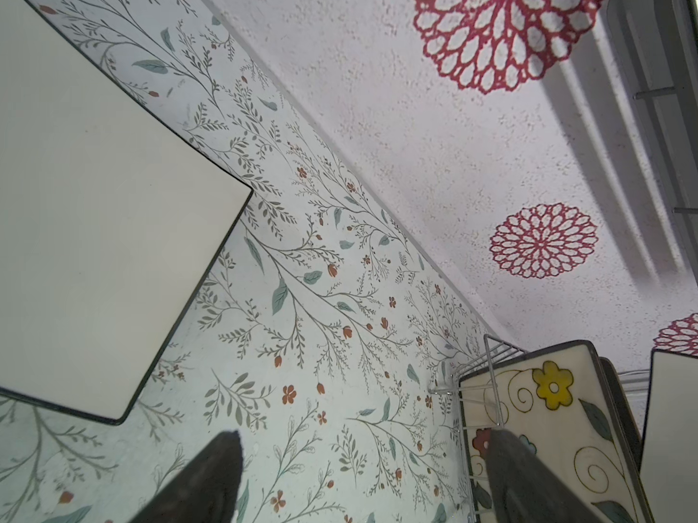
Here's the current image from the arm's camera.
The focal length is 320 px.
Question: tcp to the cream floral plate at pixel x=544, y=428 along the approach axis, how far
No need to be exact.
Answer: Looks like 7 inches.

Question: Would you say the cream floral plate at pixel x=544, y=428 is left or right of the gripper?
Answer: Right, no doubt.

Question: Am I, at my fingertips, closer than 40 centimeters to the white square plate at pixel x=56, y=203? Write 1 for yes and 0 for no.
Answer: 1

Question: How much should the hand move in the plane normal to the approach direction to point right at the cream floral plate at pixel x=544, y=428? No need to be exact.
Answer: Go 8 inches right and 9 inches down.

